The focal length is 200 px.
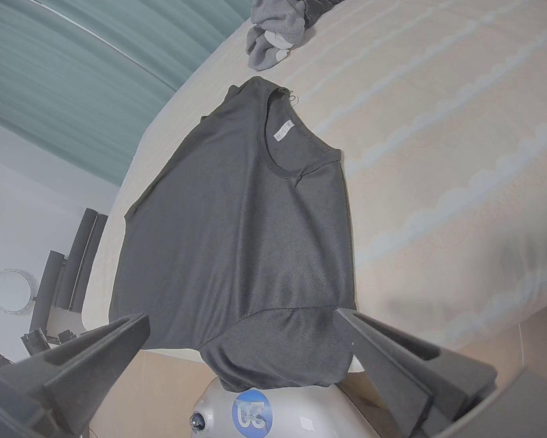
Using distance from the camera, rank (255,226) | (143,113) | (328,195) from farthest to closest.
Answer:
(143,113) > (255,226) > (328,195)

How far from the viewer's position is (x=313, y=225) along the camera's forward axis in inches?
7.34

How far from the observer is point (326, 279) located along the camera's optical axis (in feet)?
0.523

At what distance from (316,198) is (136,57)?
192.8cm

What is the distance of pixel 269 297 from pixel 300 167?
138 mm

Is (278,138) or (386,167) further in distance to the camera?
(278,138)

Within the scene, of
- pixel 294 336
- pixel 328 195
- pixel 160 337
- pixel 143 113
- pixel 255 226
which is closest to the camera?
pixel 294 336

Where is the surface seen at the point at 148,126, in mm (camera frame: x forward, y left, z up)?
(1701, 1238, 950)

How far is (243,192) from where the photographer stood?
261 millimetres

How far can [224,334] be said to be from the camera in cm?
19.6

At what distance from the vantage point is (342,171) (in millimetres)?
192

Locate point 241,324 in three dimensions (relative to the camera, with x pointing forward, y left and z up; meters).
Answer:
(0.188, 0.028, -0.104)

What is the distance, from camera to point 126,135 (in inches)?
68.72

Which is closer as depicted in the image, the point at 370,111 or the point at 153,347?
the point at 370,111

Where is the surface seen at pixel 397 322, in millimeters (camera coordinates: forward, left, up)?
(125, -87, -70)

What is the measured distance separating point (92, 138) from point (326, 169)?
2.655 metres

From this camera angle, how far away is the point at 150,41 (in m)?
1.059

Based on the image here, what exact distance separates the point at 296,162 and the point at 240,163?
0.324 feet

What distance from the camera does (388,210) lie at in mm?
154

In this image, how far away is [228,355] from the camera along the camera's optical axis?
0.627ft

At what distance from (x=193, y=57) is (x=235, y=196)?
1.659m

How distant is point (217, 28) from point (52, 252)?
8.570 ft

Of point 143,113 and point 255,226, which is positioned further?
point 143,113
